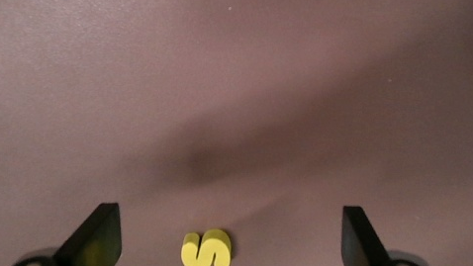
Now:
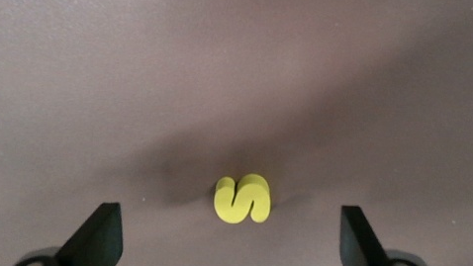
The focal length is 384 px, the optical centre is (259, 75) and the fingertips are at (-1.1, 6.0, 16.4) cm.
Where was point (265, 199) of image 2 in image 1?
[225, 251]
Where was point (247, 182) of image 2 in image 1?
[209, 237]
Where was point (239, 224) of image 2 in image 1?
out of view
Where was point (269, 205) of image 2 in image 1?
[229, 255]
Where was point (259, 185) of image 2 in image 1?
[219, 239]
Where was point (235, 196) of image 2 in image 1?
[199, 250]
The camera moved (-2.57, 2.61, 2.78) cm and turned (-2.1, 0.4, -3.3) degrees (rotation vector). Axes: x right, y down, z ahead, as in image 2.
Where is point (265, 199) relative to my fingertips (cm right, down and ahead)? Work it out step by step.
Match in image 1: (225, 251)
Lens distortion: small
Corrected for the turn = (225, 251) rotated by (2.1, -0.4, 3.3) degrees = (213, 232)
Parallax in x = 213 - 265 = -52 px
Pixels from centre = 213 - 259 = -46 px
Depth = (focal length × move right - pixels from centre × move ahead) / parallax = (384 × (-2.57) - (-46) × 2.78) / (-52) = (-986.88 - (-127.88)) / (-52) = -859 / (-52) = 16.5 cm
Right of the camera = (x - centre x) × depth / focal length = (265 - 259) × 16.5 / 384 = 0.3 cm
Down from the camera = (y - centre y) × depth / focal length = (199 - 75) × 16.5 / 384 = 5.3 cm
From the fingertips = (right, down, depth) - fingertips = (0.3, 5.3, 16.5) - (-1.1, 6.0, 16.4) = (1.4, -0.7, 0.1) cm
Between the fingers? yes
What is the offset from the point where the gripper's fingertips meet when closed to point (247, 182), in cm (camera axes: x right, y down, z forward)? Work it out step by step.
Match in image 1: (209, 237)
Lens distortion: small
Corrected for the turn = (209, 237) rotated by (2.1, -0.4, 3.3) degrees = (198, 218)
Parallax in x = 198 - 247 = -49 px
Pixels from centre = 198 - 259 = -61 px
Depth = (focal length × move right - pixels from centre × move ahead) / parallax = (384 × (-2.57) - (-61) × 2.78) / (-49) = (-986.88 - (-169.58)) / (-49) = -817.3 / (-49) = 16.7 cm
Right of the camera = (x - centre x) × depth / focal length = (247 - 259) × 16.7 / 384 = -0.5 cm
Down from the camera = (y - centre y) × depth / focal length = (182 - 75) × 16.7 / 384 = 4.7 cm
From the fingertips = (right, down, depth) - fingertips = (-0.5, 4.7, 16.7) - (-1.1, 6.0, 16.4) = (0.6, -1.3, 0.3) cm
Between the fingers? maybe
